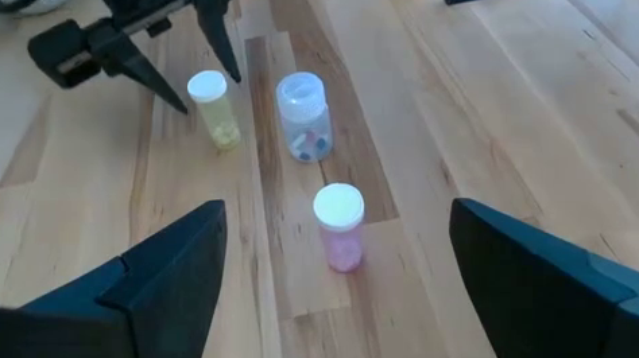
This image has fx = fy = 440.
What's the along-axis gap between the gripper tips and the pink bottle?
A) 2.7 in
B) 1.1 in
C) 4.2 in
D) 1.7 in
C) 4.2 in
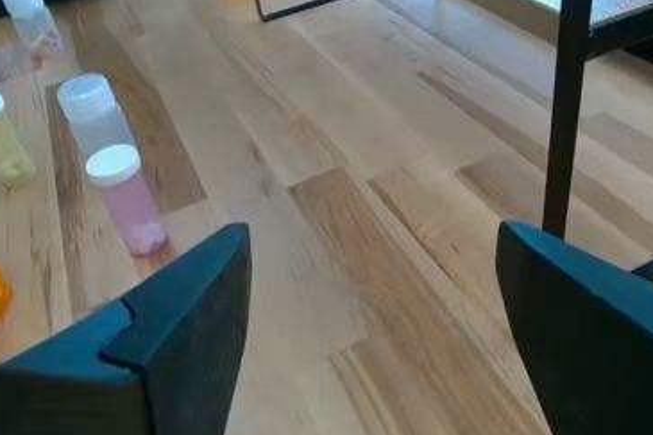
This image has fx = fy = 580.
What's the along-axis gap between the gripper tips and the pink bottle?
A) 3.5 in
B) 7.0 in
B) 7.0 in
